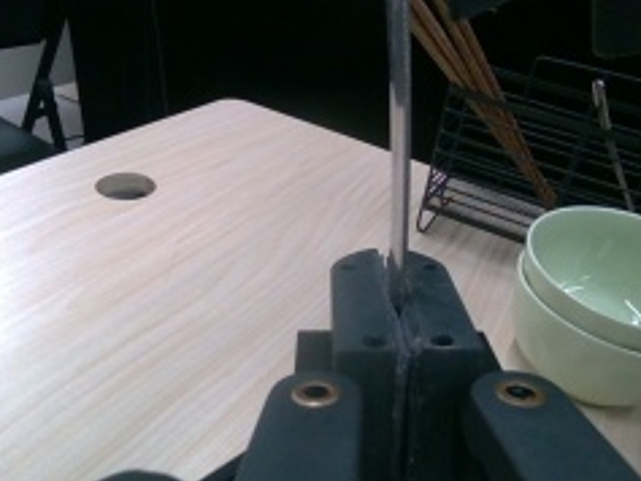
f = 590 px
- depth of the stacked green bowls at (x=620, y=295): 15.2 inches
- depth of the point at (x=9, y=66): 65.3 inches
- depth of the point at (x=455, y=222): 20.8 inches
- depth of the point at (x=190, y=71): 61.7 inches
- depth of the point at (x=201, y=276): 16.3 inches
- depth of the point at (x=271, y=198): 20.5 inches
